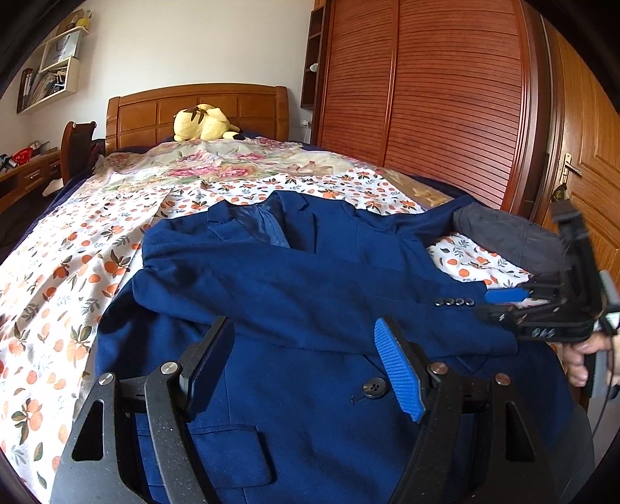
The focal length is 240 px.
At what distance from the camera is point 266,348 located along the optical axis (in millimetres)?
200

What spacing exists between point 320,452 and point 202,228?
386 millimetres

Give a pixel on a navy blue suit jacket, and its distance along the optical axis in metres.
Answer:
[310,279], 0.290 metres

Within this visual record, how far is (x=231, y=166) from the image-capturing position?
0.90 metres

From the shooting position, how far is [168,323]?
0.21 m

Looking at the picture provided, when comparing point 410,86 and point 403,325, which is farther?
point 410,86

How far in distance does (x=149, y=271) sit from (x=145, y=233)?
6.76 inches

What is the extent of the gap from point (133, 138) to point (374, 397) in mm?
1884

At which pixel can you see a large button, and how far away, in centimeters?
(374, 387), 16.0 centimeters

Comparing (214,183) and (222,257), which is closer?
(222,257)

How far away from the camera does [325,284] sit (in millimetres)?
282

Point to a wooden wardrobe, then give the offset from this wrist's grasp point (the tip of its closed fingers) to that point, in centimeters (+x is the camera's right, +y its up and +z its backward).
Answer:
(426, 97), offset (52.6, 74.9, -61.7)

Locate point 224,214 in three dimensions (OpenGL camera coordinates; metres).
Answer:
(-0.155, 0.093, -0.442)

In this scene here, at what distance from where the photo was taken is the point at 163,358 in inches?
6.97

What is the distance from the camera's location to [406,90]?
0.82m

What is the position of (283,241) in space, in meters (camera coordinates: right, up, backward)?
(-0.032, 0.032, -0.360)

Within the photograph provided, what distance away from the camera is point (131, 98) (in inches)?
41.37

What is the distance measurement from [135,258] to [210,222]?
161 mm

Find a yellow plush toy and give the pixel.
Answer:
(205, 122)

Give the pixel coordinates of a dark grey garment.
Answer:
(511, 236)

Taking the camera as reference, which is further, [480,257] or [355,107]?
[355,107]

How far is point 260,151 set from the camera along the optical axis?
51.07 inches
